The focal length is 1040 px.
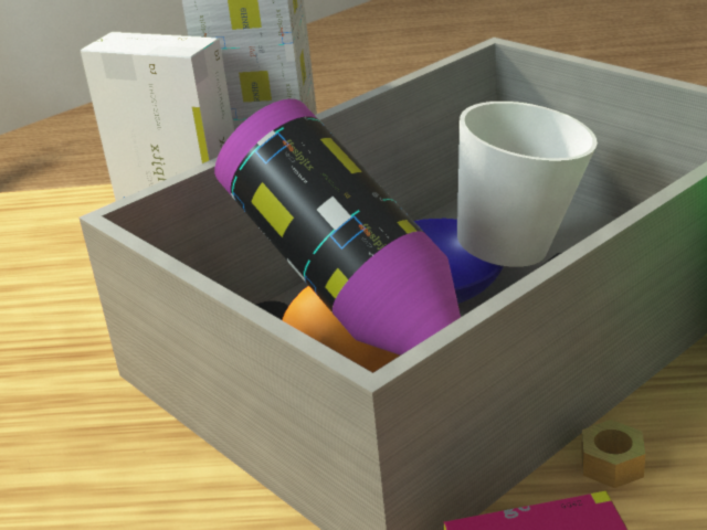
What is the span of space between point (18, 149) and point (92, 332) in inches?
87.40

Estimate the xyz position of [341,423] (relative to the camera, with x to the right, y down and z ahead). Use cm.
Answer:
(-0.5, 7.4, 48.7)

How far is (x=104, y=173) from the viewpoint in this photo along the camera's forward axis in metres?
2.617

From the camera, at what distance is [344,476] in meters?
0.508

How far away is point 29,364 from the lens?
0.710 m

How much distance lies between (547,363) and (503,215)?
6.06 inches

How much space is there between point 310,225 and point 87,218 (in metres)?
0.160

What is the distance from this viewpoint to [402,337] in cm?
53.5

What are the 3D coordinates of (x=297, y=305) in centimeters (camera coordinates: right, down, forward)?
(-3.2, 2.3, 60.3)

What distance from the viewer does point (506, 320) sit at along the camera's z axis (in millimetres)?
509

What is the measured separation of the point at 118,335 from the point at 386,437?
0.822ft

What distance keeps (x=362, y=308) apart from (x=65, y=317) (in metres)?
0.313

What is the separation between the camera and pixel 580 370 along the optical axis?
0.575 metres

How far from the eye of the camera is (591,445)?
0.565 metres

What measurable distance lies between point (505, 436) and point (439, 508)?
0.053m

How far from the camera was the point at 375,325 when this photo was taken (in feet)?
1.756

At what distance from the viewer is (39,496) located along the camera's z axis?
0.595m

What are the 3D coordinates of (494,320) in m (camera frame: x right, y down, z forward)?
(0.068, 0.027, 0.501)
